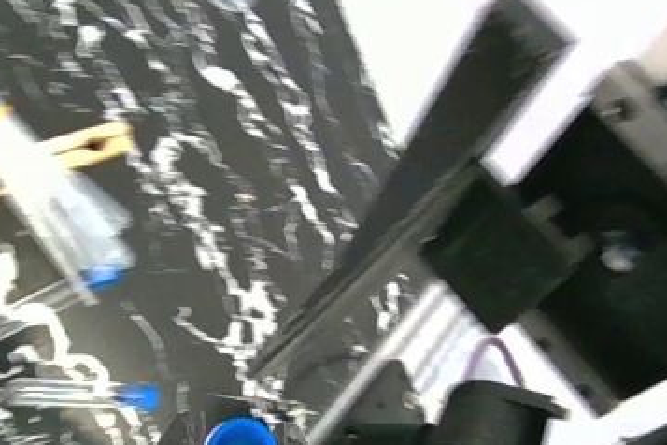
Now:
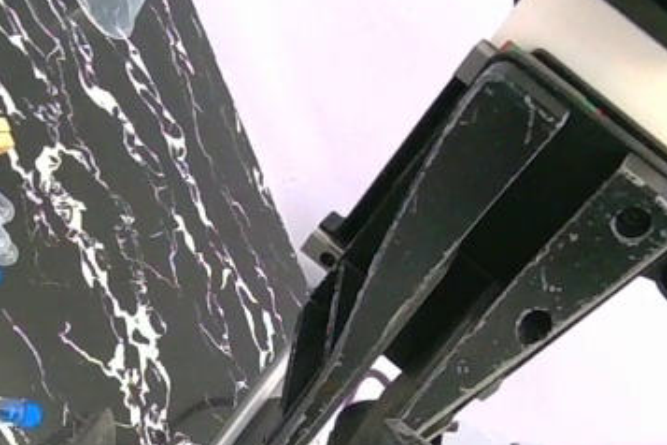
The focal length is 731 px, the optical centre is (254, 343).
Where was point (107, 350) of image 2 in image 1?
[221, 328]
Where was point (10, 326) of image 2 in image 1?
[129, 316]
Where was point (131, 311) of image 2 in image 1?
[248, 288]
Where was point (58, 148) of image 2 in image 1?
[176, 137]
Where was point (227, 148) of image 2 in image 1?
[350, 107]
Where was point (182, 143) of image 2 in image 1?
[305, 108]
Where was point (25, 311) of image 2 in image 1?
[144, 300]
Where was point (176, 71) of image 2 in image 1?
[298, 33]
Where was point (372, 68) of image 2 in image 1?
hidden
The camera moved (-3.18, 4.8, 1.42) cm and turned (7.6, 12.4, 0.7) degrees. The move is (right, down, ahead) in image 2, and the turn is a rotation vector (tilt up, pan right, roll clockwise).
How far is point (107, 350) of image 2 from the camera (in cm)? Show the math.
Match in image 1: (221, 328)
Lens distortion: small
With the camera's turn undone = (221, 328) rotated by (-7.6, -12.4, -0.7) degrees = (58, 428)
Shift in y = 428 - 350 = 78 px
Pixels from centre = 428 - 343 = 85 px
Depth = (focal length * move down - pixels from centre * move ahead) / shift = (731 * 4.8 - 85 * 1.42) / 78 = (3508.8 - 120.7) / 78 = 3388.1 / 78 = 43.4 cm
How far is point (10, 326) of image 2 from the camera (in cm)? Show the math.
Match in image 1: (129, 316)
Lens distortion: small
With the camera's turn undone = (129, 316) rotated by (-7.6, -12.4, -0.7) degrees = (-44, 418)
Shift in y = 418 - 326 = 92 px
Pixels from centre = 418 - 343 = 75 px
Depth = (focal length * move down - pixels from centre * move ahead) / shift = (731 * 4.8 - 75 * 1.42) / 92 = (3508.8 - 106.5) / 92 = 3402.3 / 92 = 37.0 cm
